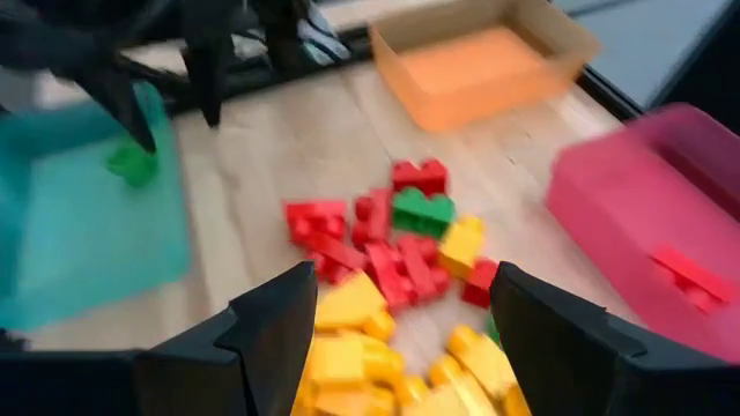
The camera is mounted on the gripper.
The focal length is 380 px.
the yellow block seen at 460,246 width, estimated:
0.035 m
line length the green block seen at 422,215 to the yellow block seen at 460,246:
0.049 m
depth at the green block seen at 422,215:
0.375 m
